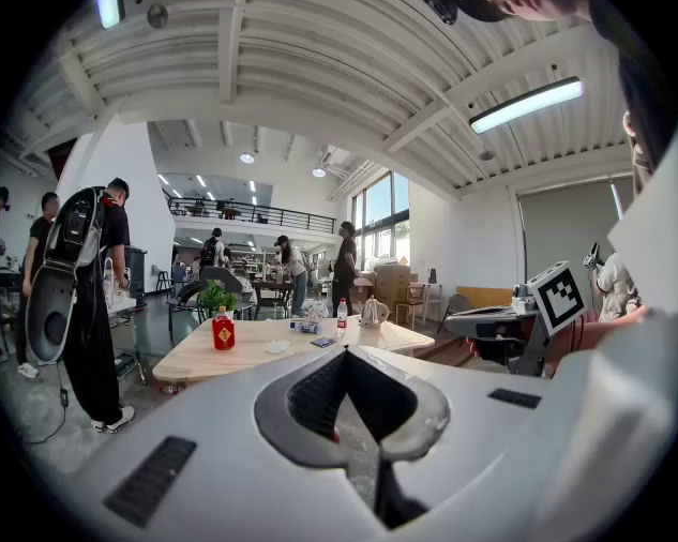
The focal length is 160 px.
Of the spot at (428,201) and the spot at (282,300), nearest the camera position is the spot at (282,300).
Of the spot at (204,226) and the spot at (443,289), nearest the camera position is the spot at (443,289).
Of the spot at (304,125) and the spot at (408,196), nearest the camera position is the spot at (304,125).
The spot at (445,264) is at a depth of 2.9 meters.
